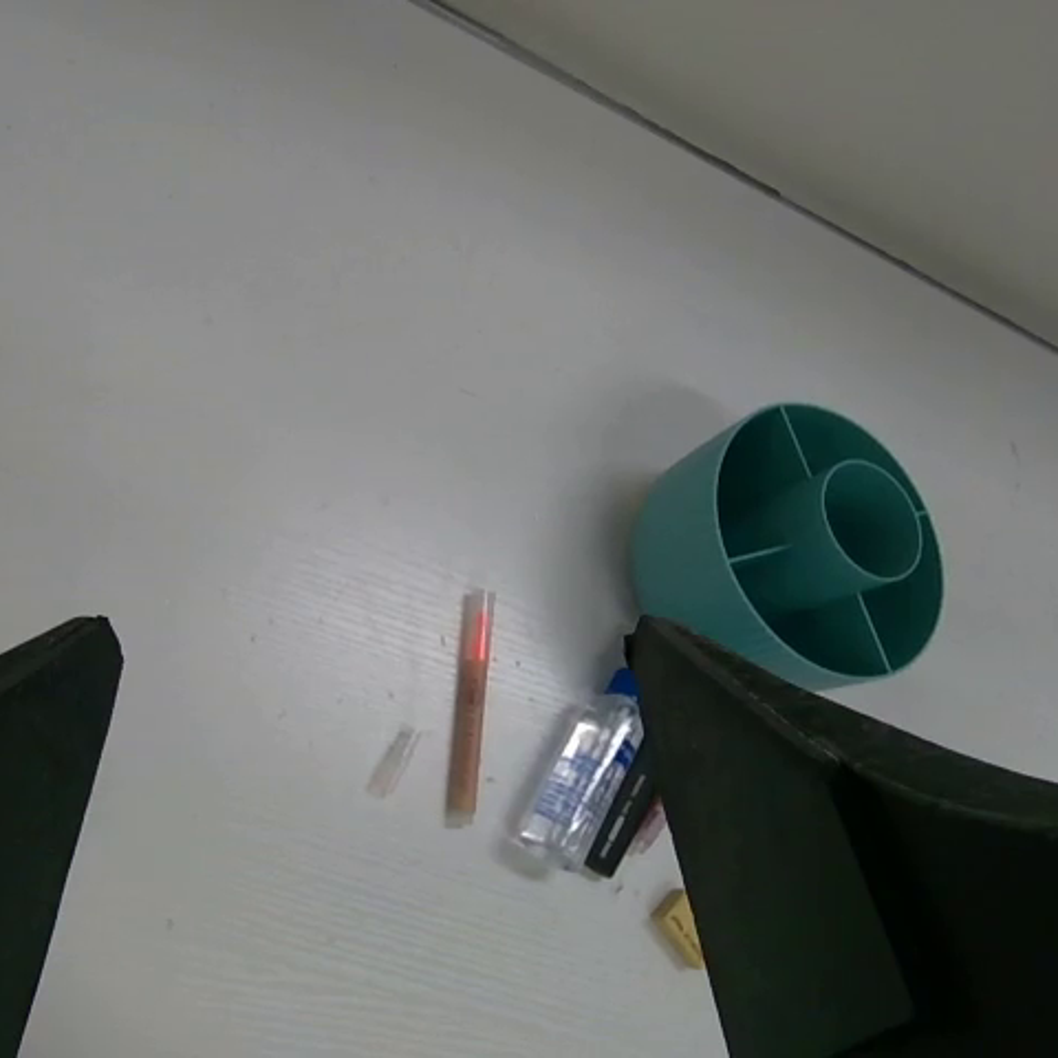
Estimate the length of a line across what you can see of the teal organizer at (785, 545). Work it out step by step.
Real span ~ 15.7 cm
Opposite edges: (664, 476), (939, 607)
Span in pixels = sqrt((939 - 664)**2 + (607 - 476)**2) = 305 px
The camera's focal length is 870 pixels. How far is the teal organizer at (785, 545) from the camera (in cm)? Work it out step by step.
Distance = focal length * real span / span in pixels = 870 * 15.7 / 305 = 44.8 cm
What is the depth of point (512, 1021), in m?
0.396
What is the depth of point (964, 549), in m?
0.600
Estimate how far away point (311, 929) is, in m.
0.378
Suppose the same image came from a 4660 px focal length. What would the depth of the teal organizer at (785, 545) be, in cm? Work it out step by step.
Distance = focal length * real span / span in pixels = 4660 * 15.7 / 305 = 239.9 cm
